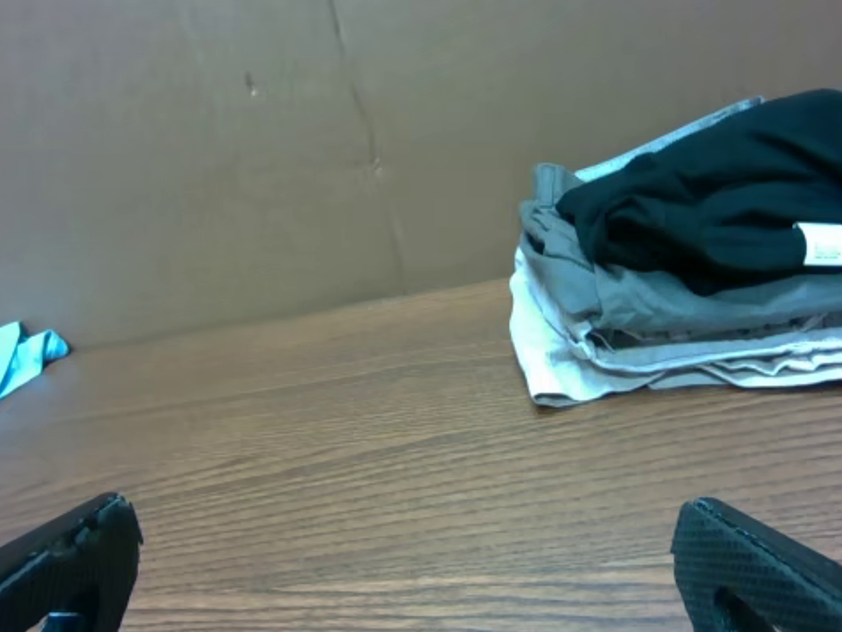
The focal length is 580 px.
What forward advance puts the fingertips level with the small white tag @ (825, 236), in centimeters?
27.7

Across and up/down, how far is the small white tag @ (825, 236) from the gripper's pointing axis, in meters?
right by 0.262, then down by 0.032

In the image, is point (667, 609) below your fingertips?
yes

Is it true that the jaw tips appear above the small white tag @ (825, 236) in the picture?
no

